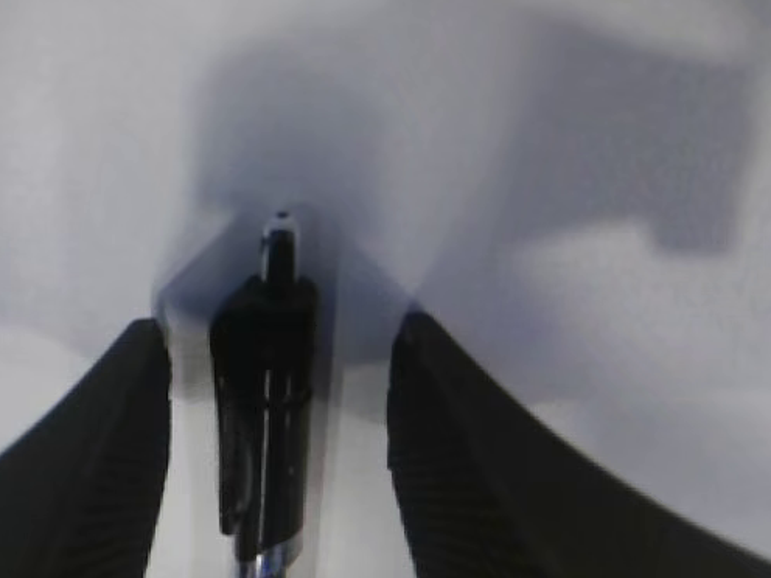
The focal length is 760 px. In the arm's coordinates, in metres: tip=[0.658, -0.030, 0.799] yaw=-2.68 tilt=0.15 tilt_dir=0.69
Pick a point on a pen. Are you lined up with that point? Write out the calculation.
Pen: at (266, 418)
Spot straight below the gripper: (273, 337)
Error right in the image ≈ 0.000 m
Error up in the image ≈ -0.008 m
Image right, in the arm's axes = (cos(yaw), sin(yaw)) = (cos(-2.68), sin(-2.68)) = (-0.895, -0.445)
Image up, in the arm's axes = (-sin(yaw), cos(yaw)) = (0.445, -0.895)
Move = error right × image right + error up × image up = 0.000 × (-0.895, -0.445) + (-0.008) × (0.445, -0.895) = (-0.004, 0.007) m
Target = tip + move = (0.658, -0.030) + (-0.004, 0.007) = (0.654, -0.023) m
Length of the move = √((-0.004)² + 0.007²) = 0.008 m
Lined up (within 0.02 m)? 0.008 < 0.02, so yes
